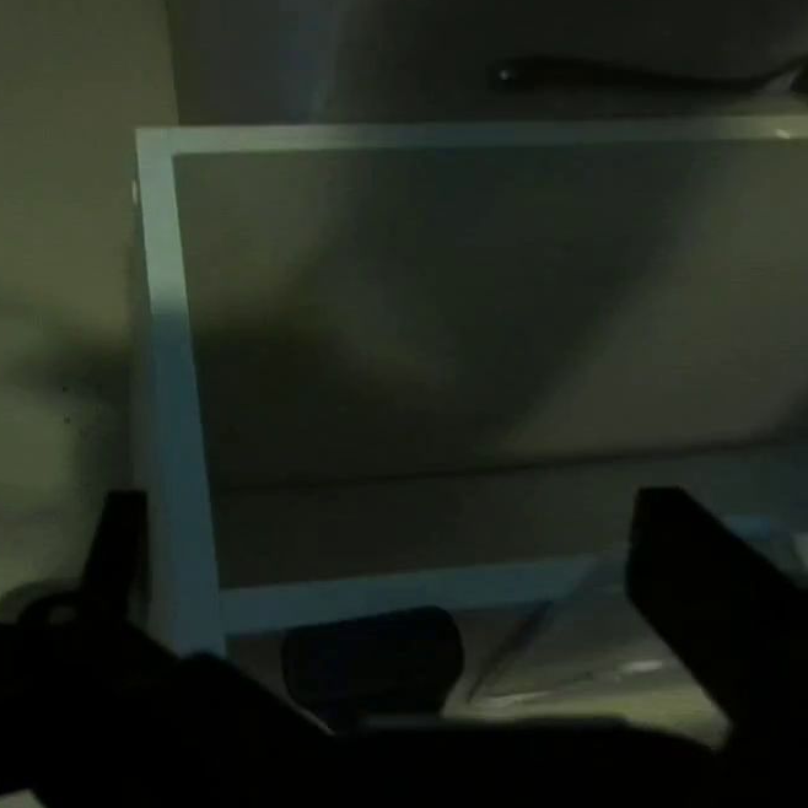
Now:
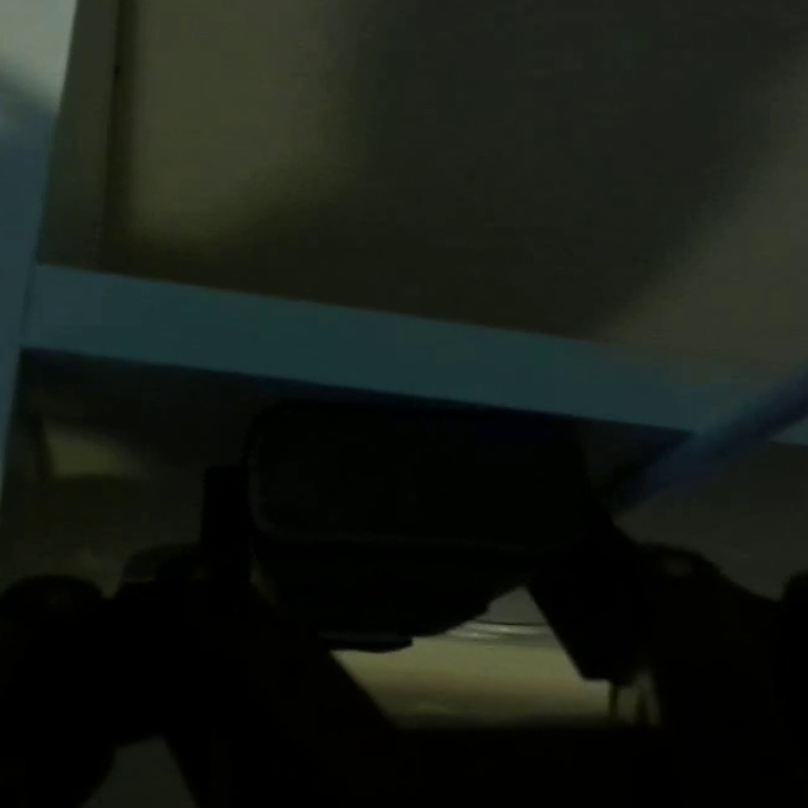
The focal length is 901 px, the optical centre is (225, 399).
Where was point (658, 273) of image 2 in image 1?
[573, 400]
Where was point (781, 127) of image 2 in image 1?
[619, 308]
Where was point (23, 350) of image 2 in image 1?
[225, 634]
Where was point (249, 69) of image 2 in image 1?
[249, 349]
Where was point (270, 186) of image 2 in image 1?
[273, 406]
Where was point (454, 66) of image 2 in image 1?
[388, 321]
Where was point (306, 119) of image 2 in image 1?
[293, 367]
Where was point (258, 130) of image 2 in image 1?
[260, 379]
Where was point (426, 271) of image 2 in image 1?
[400, 433]
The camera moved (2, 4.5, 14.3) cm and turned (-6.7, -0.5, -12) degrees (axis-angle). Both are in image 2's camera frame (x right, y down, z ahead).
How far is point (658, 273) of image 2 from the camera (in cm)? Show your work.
Same point in image 1: (573, 400)
Lens distortion: small
Without the rotation = (573, 400) rotated by (6.7, 0.5, 12) degrees = (586, 369)
Shift in y = 369 - 273 = 96 px
Pixels from centre = 369 - 399 = -30 px
Depth = (focal length · move down - pixels from centre · move ahead) / shift = (901 · 4.5 - (-30) · 14.3) / 96 = (4054.5 - (-429)) / 96 = 4483.5 / 96 = 46.7 cm
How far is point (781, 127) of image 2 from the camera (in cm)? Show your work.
Same point in image 1: (619, 308)
Lens distortion: small
Without the rotation = (619, 308) rotated by (6.7, 0.5, 12) degrees = (655, 287)
Shift in y = 287 - 127 = 160 px
Pixels from centre = 287 - 399 = -112 px
Depth = (focal length · move down - pixels from centre · move ahead) / shift = (901 · 4.5 - (-112) · 14.3) / 160 = (4054.5 - (-1601.6)) / 160 = 5656.1 / 160 = 35.4 cm
